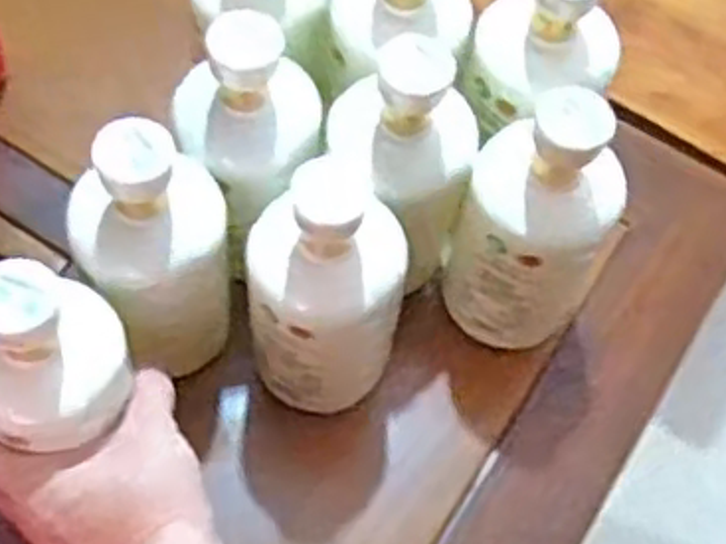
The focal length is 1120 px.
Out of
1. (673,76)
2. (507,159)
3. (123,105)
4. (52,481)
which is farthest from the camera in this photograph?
(673,76)

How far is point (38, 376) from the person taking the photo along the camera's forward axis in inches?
20.38

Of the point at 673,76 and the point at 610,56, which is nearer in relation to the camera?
the point at 610,56

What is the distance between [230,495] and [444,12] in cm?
30.3

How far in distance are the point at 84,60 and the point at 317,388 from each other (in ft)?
1.022

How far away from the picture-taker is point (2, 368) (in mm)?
519

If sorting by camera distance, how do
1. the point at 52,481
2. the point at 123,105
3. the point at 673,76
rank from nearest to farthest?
1. the point at 52,481
2. the point at 123,105
3. the point at 673,76

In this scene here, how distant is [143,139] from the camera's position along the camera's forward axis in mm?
529

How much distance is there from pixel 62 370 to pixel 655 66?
0.918 metres

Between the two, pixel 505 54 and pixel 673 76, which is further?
pixel 673 76

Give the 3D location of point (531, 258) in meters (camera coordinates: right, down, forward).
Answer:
(0.089, -0.007, 0.598)

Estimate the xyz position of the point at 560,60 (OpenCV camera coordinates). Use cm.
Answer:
(10.9, -11.7, 62.9)

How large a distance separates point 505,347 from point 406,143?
162 mm

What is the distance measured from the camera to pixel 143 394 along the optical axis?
1.860 ft

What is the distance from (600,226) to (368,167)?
0.123 meters

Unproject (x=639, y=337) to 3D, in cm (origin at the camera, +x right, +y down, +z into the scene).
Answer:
(17.9, 4.2, 73.4)

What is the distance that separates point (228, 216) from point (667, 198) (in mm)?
323

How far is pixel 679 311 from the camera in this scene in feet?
2.476

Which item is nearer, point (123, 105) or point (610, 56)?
point (610, 56)

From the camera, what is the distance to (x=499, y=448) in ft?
2.208

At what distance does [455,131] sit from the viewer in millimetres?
607

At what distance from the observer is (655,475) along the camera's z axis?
1.482 meters

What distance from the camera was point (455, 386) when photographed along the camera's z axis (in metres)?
0.692
